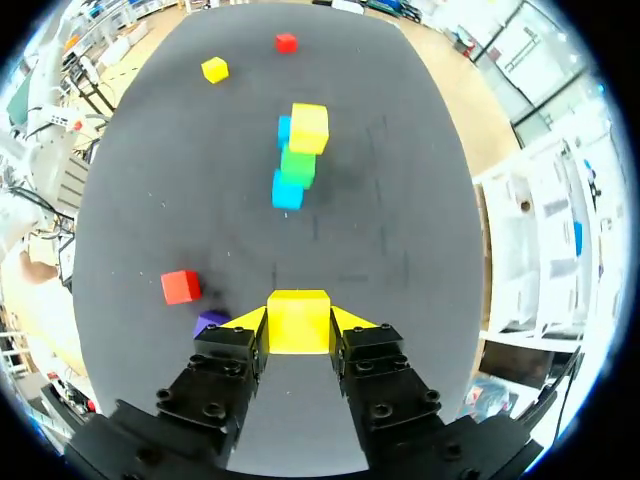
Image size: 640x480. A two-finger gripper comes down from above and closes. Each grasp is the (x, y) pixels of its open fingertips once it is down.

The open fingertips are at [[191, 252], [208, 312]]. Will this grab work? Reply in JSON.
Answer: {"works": false, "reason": "blocked"}

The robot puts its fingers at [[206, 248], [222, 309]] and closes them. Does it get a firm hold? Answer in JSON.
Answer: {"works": false, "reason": "misses"}

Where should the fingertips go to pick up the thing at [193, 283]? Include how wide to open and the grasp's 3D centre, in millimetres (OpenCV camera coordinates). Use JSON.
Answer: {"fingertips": [[182, 257], [191, 314]], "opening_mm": 64, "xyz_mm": [-131, 57, 197]}

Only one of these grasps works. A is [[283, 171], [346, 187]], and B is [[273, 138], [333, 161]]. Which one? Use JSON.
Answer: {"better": "B", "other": "slips"}

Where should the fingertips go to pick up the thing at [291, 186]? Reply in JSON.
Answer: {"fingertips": [[271, 146], [331, 164]]}

